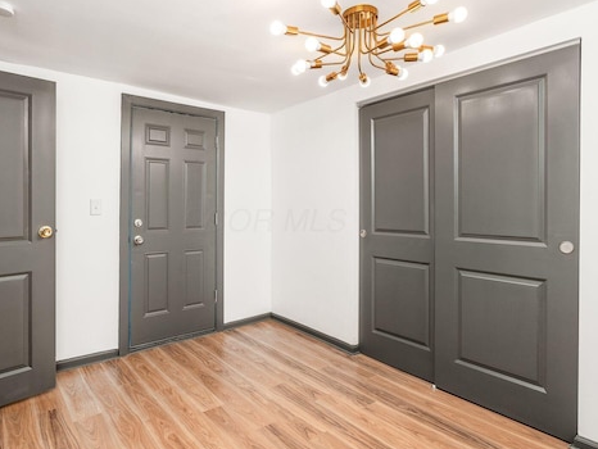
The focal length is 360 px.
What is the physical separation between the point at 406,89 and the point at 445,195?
84 cm

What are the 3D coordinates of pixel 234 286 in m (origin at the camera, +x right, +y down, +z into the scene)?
(-0.69, 0.65, 3.73)

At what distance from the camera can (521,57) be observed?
2.22 m

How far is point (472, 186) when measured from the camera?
243 cm

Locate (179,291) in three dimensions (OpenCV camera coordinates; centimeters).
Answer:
(-113, 63, 329)

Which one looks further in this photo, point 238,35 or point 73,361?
point 73,361

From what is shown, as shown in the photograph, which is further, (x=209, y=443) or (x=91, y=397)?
(x=91, y=397)

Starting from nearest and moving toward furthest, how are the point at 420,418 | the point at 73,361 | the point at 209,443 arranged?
the point at 209,443, the point at 420,418, the point at 73,361

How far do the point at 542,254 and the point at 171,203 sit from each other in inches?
108

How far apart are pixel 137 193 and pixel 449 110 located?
2.48 m

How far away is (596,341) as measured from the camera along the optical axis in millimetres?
2006

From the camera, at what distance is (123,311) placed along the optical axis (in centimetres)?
294

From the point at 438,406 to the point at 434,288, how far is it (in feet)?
2.47

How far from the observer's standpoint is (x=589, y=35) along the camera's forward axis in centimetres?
199

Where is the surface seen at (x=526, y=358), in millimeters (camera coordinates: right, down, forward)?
(1296, 772, 2245)

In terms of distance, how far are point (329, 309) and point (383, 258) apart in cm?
76

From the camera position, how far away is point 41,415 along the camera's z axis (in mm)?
2047

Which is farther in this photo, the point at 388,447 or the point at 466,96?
the point at 466,96

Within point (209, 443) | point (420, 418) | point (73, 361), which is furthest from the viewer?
point (73, 361)

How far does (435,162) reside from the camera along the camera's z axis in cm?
260

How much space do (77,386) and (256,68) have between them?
261 centimetres

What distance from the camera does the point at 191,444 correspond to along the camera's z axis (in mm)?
1877

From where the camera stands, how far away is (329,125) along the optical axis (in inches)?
131
